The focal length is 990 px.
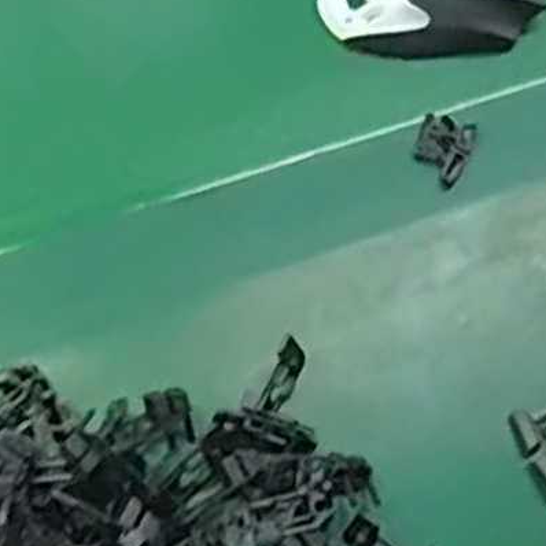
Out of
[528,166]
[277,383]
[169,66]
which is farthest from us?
[169,66]

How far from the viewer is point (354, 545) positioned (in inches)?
15.32

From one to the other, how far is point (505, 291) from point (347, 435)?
0.316 feet

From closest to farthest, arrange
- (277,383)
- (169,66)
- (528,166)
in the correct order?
(277,383), (528,166), (169,66)

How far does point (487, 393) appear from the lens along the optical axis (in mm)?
421

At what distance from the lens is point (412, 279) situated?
439mm

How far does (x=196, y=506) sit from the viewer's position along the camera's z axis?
390mm

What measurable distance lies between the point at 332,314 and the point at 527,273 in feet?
0.30

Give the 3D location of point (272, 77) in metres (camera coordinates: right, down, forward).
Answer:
(-0.001, -0.182, 0.910)

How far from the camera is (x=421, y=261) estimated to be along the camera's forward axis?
44.2cm

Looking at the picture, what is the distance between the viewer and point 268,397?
1.325ft

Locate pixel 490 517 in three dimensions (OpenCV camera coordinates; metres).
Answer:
(0.087, 0.098, 0.400)

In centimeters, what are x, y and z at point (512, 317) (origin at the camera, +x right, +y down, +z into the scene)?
(10.5, 1.9, 43.3)

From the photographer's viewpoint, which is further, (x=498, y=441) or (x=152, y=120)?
(x=152, y=120)

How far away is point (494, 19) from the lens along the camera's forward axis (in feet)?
1.61

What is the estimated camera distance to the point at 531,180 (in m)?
0.46

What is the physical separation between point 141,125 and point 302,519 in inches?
23.70

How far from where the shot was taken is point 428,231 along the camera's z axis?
0.45m

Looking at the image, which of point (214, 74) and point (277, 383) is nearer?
point (277, 383)

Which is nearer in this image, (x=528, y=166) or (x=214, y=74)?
(x=528, y=166)

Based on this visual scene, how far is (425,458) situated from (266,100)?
1.853 ft

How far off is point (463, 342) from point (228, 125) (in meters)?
0.54

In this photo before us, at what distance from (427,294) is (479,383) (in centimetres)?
4.5
